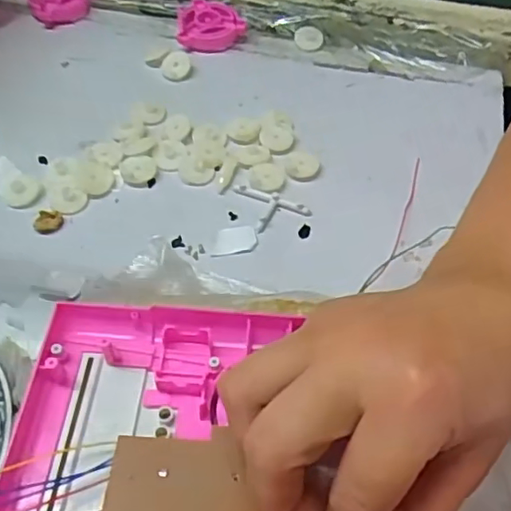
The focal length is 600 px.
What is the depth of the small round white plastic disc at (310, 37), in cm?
49.1
